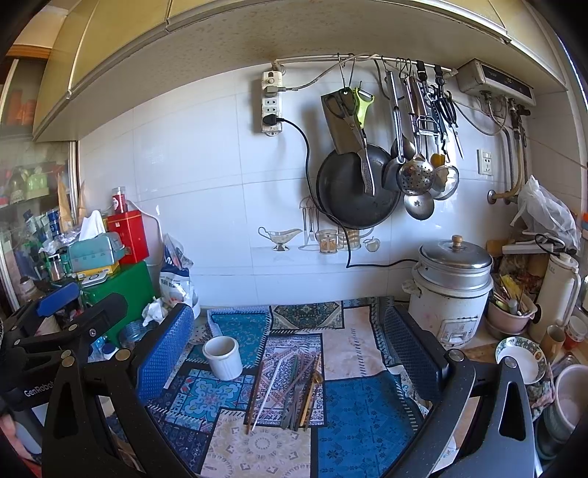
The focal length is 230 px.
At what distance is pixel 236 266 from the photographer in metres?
0.742

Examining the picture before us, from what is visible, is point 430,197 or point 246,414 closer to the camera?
point 246,414

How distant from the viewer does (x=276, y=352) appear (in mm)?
610

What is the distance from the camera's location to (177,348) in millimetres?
85

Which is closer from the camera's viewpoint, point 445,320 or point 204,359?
point 445,320

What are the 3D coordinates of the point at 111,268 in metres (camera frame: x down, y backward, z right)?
(0.089, -0.606, -0.606)

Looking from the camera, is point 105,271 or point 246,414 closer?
point 246,414

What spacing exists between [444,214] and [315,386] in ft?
2.108

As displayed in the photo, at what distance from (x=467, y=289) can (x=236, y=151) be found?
74.0 centimetres

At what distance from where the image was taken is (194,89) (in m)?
0.587

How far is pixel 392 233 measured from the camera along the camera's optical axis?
65.0 centimetres

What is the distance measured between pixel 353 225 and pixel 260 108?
44.2cm

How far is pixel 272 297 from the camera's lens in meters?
0.758

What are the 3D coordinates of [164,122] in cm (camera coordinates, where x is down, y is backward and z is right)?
(-42.3, -63.0, -43.2)

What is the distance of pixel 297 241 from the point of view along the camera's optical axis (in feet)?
2.277

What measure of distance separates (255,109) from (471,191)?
2.488ft

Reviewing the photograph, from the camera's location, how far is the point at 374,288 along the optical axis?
2.316 feet

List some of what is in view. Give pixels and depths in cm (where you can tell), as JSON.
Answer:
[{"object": "thermos", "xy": [558, 298]}, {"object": "white ceramic cup", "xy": [222, 356]}, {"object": "rice cooker", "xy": [452, 287], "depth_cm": 42.9}, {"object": "patterned patchwork mat", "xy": [359, 407], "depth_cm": 38.8}]
